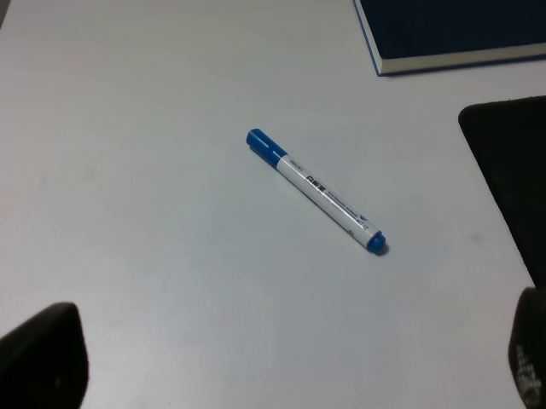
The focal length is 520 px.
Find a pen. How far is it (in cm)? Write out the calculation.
Location: (317, 192)
Edge pixels: (249, 132), (384, 249)
Size in pixels = sqrt((384 - 249)^2 + (249 - 132)^2) = 179 px
Real size: about 14.0 cm
Depth = focal length * real size / size in pixels = 520 * 14.0 / 179 = 40.7 cm
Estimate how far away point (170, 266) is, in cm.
36.4
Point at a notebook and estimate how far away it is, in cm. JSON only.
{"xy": [452, 35], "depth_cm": 47.9}
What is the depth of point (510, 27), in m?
0.49
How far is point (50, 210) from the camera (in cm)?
38.5
